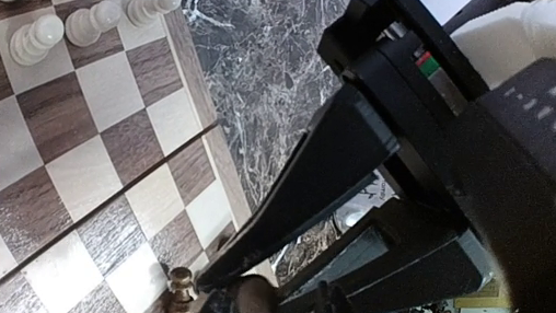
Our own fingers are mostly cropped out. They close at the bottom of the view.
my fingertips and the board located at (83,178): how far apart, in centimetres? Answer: around 9.8 centimetres
